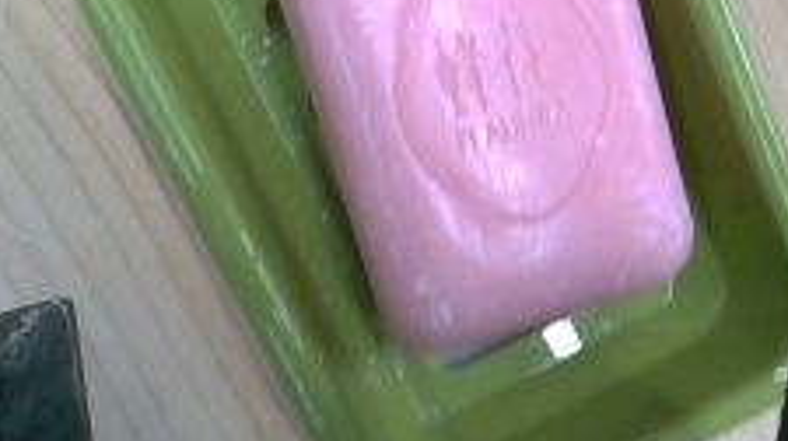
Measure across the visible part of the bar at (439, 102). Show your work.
Actual size ≈ 5.1 cm
Opposite edges: (325, 131), (648, 50)
Apparent size = √((648 - 325)² + (131 - 50)²) = 333 px
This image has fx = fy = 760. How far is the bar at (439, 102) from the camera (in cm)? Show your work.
Distance from the camera = focal length · actual size / apparent size = 760 · 5.1 / 333 = 11.6 cm
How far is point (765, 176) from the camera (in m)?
0.12
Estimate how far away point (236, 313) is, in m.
0.15
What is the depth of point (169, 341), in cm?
15.4
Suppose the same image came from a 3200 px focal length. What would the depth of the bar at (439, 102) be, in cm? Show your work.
Distance from the camera = focal length · actual size / apparent size = 3200 · 5.1 / 333 = 49.0 cm
